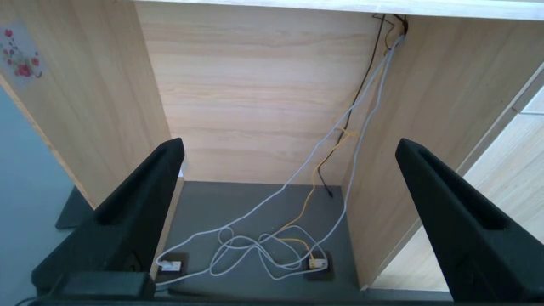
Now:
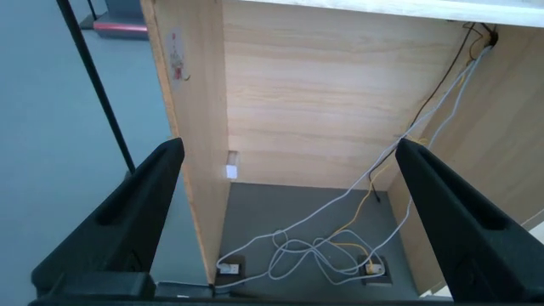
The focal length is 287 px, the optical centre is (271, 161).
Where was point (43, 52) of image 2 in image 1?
hidden
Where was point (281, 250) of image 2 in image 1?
[225, 246]
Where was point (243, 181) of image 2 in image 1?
[195, 179]
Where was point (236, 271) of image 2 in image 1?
[178, 268]
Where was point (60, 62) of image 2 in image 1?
hidden
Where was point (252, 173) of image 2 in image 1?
[202, 171]
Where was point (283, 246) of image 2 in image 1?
[227, 243]
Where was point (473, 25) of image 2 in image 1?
[383, 15]
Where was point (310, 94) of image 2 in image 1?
[241, 90]
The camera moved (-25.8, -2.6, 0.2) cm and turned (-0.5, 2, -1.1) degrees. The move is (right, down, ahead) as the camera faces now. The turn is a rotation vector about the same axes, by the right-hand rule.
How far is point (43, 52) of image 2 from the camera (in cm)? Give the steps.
In image 1: hidden, so can't triangulate
Depth by eye ~ 165.7 cm
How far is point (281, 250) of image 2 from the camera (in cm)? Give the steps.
In image 1: (225, 246)
Lens distortion: small
Corrected for the turn = (225, 246) rotated by (0.5, -2, 1.1) degrees = (213, 243)
Disparity in x = 213 - 281 = -68 px
Pixels from centre = 213 - 271 = -58 px
Depth = (focal length * move right - pixels from centre * move ahead) / disparity = (287 * (-25.8) - (-58) * 0.2) / (-68) = (-7404.6 - (-11.6)) / (-68) = -7393 / (-68) = 108.7 cm
